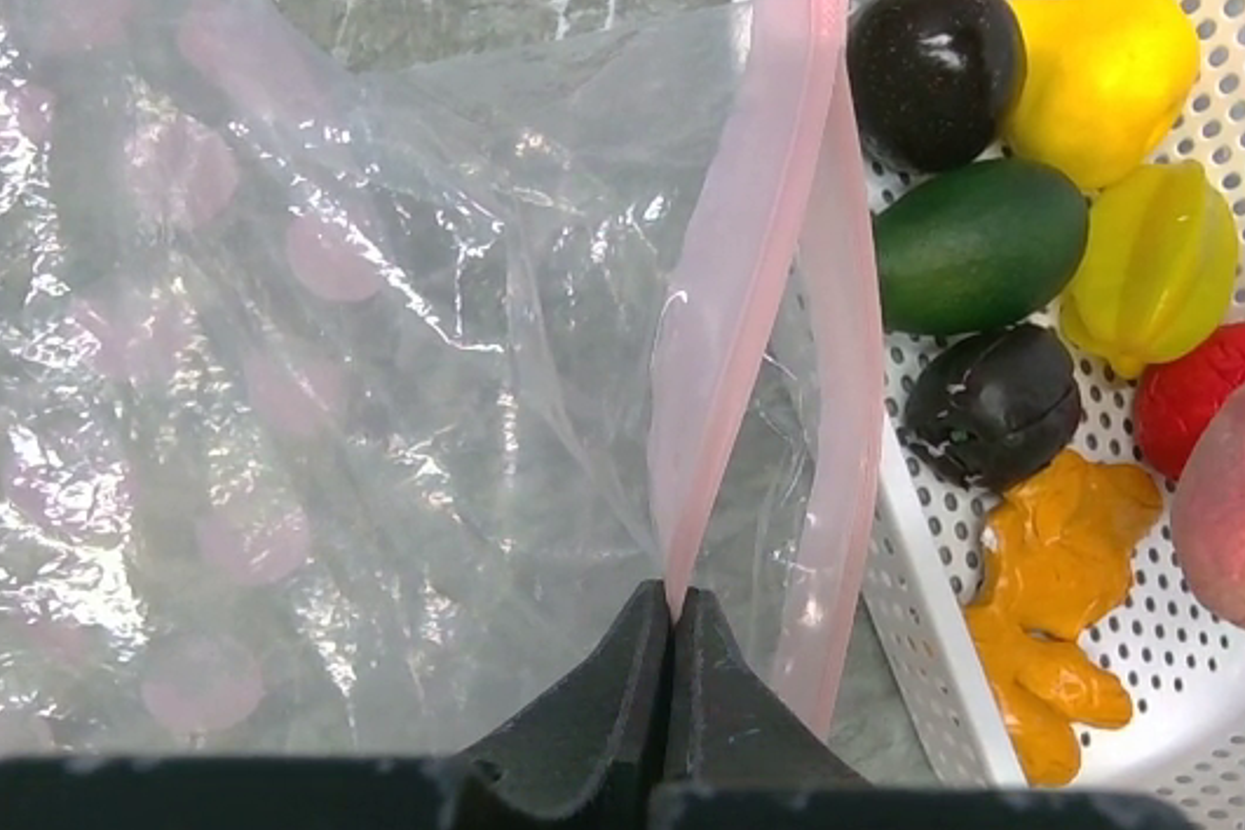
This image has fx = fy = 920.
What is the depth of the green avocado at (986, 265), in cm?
31.8
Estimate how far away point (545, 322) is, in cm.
29.7
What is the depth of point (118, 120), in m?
0.265
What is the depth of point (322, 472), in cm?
27.7
